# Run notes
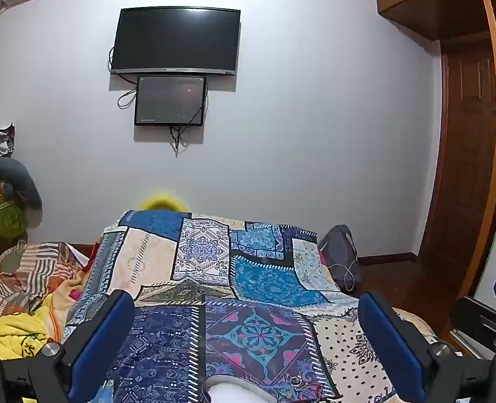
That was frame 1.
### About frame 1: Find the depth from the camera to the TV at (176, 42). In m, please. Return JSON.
{"value_m": 1.30}

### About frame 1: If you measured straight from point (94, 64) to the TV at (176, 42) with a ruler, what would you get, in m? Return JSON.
{"value_m": 0.53}

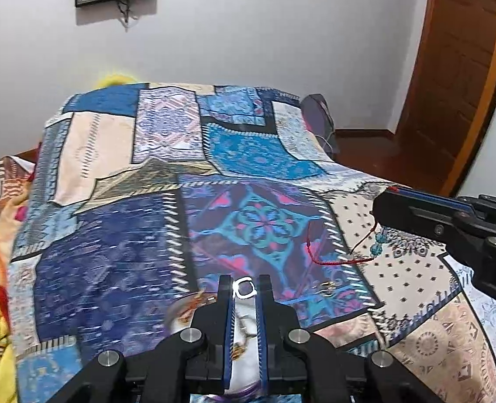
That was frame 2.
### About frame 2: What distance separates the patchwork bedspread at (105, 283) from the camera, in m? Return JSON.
{"value_m": 0.24}

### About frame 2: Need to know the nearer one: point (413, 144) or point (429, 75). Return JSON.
{"value": "point (429, 75)"}

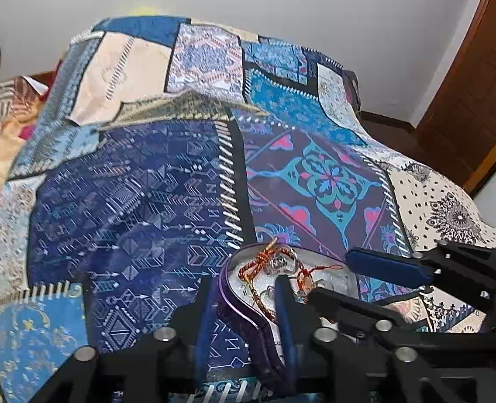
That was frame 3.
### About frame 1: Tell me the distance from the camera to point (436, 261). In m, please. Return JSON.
{"value_m": 1.75}

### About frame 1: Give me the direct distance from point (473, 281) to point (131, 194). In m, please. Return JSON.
{"value_m": 1.94}

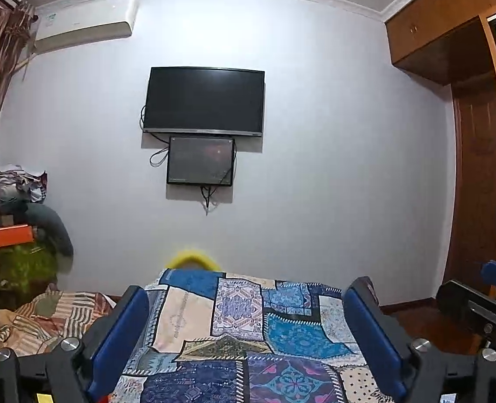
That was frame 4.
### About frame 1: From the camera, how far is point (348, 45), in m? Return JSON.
{"value_m": 1.56}

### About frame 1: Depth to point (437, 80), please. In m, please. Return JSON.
{"value_m": 1.72}

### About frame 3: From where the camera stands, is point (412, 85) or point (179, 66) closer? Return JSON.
{"value": "point (179, 66)"}

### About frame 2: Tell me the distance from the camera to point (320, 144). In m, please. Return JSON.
{"value_m": 1.47}

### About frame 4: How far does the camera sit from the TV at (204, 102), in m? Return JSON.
{"value_m": 1.55}

